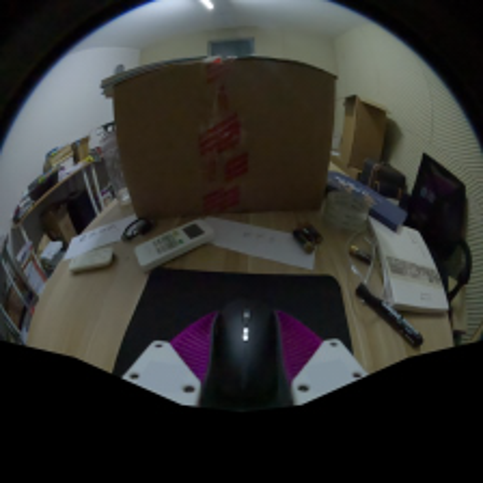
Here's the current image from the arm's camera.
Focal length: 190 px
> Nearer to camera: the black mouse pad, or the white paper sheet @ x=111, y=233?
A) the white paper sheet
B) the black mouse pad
B
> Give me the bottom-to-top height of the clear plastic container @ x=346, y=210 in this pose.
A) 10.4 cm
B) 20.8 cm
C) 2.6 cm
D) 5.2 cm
D
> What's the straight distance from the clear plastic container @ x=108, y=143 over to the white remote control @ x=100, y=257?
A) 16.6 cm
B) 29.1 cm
B
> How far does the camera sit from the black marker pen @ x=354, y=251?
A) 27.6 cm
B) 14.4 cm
A
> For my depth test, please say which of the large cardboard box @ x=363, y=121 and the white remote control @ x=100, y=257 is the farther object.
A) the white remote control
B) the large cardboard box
B
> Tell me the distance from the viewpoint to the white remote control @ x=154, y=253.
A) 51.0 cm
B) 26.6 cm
B
